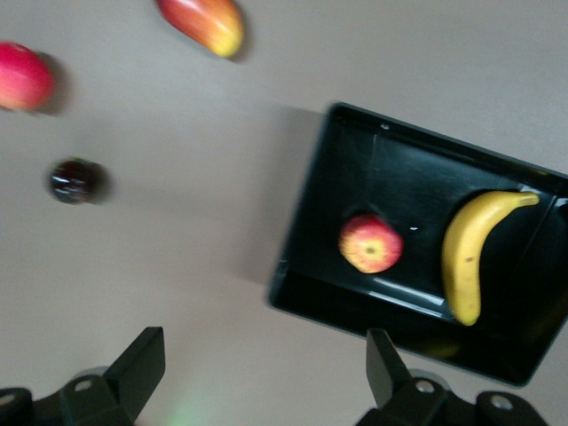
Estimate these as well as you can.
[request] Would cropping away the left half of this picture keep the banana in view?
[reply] yes
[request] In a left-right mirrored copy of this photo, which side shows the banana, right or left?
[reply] left
